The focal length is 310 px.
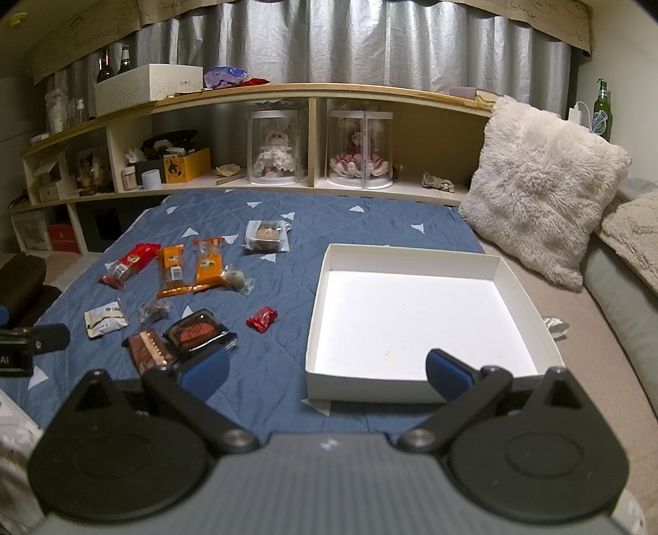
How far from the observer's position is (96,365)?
319mm

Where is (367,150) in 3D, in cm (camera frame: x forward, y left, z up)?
(76.4, -10.6, 34.7)

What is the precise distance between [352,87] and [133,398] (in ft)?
2.56

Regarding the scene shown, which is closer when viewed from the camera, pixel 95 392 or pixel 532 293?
pixel 95 392

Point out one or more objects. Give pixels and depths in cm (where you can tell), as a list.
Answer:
- empty white box (415, 316): 44.6 cm
- fluffy cream pillow (543, 189): 50.8 cm
- grey cushion (616, 296)

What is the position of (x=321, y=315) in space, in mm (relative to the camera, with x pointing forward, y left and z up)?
(438, 9, -51)

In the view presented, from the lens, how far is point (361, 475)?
1.83 inches

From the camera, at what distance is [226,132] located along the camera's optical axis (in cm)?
101.9

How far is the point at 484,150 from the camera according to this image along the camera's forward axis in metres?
0.65

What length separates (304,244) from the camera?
1.972 feet

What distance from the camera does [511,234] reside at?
0.59 metres

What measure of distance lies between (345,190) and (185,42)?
94.3cm

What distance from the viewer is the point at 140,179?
89.7cm

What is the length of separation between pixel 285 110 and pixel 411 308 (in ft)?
2.07

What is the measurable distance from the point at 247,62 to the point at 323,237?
0.80 m

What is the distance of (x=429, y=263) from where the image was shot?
524 mm

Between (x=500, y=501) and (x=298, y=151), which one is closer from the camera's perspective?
(x=500, y=501)

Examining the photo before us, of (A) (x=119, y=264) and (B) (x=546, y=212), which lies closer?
(A) (x=119, y=264)
